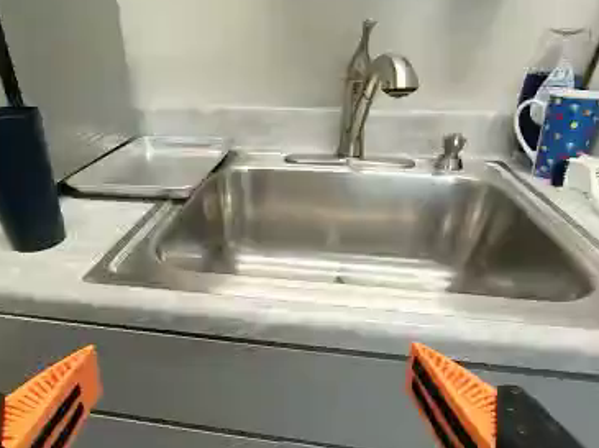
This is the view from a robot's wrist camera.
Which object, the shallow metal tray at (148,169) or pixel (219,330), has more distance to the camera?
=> Farther: the shallow metal tray at (148,169)
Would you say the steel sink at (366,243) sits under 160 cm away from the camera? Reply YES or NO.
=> YES
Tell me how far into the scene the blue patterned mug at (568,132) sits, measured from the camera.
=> The blue patterned mug at (568,132) sits about 73.7 cm away.
